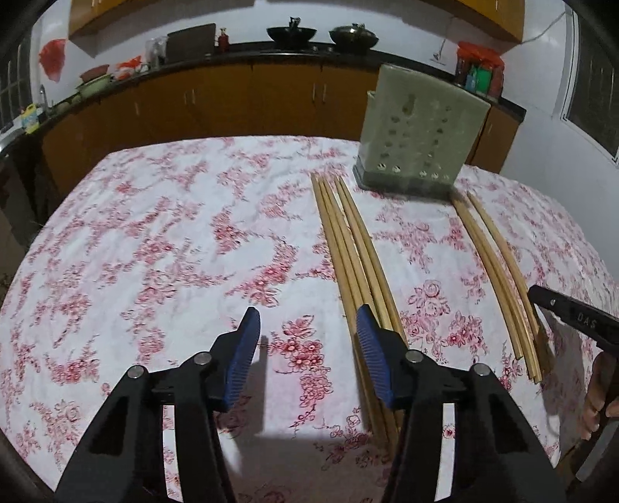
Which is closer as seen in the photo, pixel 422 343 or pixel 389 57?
pixel 422 343

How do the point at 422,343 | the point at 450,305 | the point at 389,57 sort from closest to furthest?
the point at 422,343 → the point at 450,305 → the point at 389,57

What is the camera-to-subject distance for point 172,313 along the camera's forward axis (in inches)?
5.72

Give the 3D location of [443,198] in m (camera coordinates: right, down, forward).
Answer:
(0.180, -0.071, 0.277)

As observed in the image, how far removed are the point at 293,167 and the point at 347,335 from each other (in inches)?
8.53

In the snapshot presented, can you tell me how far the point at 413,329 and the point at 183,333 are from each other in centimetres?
16.0

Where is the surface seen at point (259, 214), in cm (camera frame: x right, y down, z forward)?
(-4.7, -3.5, 22.3)

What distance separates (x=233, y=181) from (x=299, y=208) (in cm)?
9.1

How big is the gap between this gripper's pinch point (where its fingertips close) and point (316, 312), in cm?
3.0

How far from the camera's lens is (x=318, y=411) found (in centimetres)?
11.4

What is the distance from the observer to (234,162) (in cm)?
29.0

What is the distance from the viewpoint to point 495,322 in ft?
0.51

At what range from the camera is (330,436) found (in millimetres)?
103

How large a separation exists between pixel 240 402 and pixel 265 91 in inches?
55.83

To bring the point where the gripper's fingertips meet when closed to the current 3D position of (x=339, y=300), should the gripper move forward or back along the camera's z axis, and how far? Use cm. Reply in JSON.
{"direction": "forward", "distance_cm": 3.6}

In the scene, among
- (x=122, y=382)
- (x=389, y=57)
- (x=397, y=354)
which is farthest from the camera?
(x=389, y=57)

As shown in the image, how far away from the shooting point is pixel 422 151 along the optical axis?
0.23 m

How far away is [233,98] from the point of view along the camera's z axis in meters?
1.12

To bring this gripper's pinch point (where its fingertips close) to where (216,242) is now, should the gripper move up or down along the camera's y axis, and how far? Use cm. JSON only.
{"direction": "up", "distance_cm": 4.2}

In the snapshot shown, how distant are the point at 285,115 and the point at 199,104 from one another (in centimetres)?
53.7

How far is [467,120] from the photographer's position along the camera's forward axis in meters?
0.19

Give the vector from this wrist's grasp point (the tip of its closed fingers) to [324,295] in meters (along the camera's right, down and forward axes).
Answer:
(0.012, -0.003, 0.038)

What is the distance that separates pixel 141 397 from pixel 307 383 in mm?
97

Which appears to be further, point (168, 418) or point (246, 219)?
point (246, 219)

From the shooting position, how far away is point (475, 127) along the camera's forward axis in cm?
19.6

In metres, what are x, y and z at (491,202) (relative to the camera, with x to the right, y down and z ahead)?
(0.299, -0.080, 0.301)

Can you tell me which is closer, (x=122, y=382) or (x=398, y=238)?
(x=122, y=382)
